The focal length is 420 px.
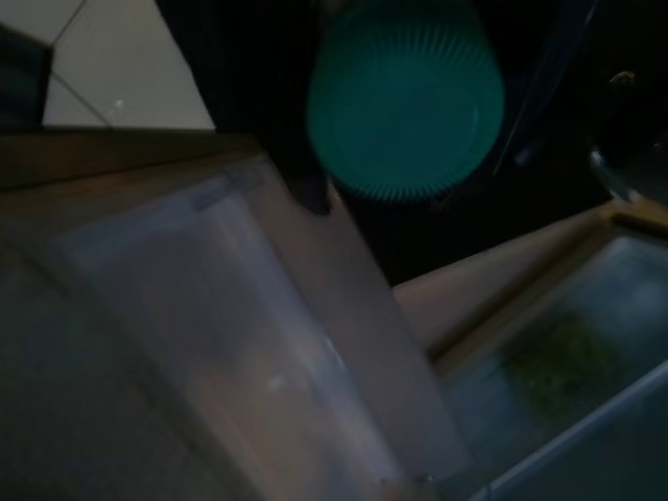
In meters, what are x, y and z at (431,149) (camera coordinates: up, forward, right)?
(0.019, 0.072, 0.017)

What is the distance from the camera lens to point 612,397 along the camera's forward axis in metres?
0.498

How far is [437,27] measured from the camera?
0.227ft

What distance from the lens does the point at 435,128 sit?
0.072m

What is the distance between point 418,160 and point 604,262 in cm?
72.3

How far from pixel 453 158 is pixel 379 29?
0.082 feet

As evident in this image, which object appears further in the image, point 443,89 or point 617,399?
point 617,399

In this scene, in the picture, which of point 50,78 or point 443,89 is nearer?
point 443,89

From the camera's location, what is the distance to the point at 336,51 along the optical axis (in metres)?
0.072

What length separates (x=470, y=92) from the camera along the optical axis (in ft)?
0.234

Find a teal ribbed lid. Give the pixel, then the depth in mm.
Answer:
(405,98), 72 mm

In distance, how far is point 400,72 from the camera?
7.1cm

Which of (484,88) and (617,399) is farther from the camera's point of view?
(617,399)

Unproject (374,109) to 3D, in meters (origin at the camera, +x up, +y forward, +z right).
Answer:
(0.026, 0.072, 0.007)

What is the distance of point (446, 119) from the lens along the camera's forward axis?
0.236 feet

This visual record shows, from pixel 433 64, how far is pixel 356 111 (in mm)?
15

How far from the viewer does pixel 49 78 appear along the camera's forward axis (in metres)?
0.672
